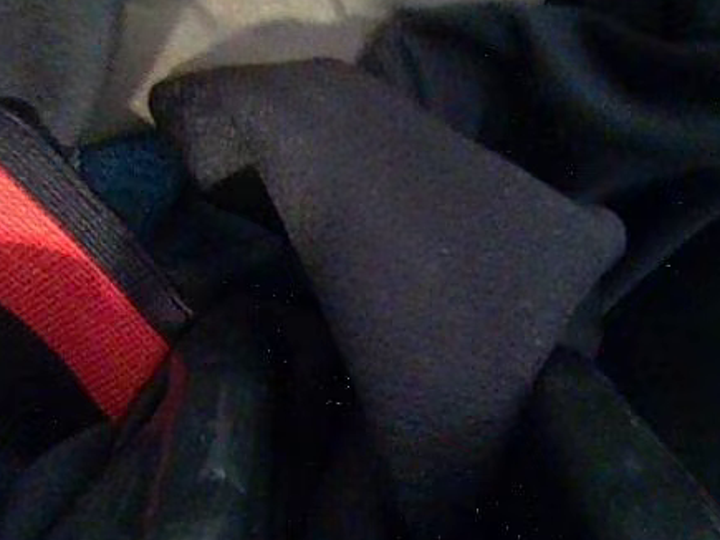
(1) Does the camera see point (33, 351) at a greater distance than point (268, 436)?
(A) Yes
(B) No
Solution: (A) Yes
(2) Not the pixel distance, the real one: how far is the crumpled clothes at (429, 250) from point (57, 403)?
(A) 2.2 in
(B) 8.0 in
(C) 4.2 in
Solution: (A) 2.2 in
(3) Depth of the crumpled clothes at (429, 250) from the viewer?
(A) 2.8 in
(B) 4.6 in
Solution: (A) 2.8 in
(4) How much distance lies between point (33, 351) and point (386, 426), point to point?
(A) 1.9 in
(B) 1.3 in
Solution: (A) 1.9 in
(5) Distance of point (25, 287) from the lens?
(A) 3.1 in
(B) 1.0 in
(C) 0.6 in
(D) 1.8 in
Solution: (A) 3.1 in
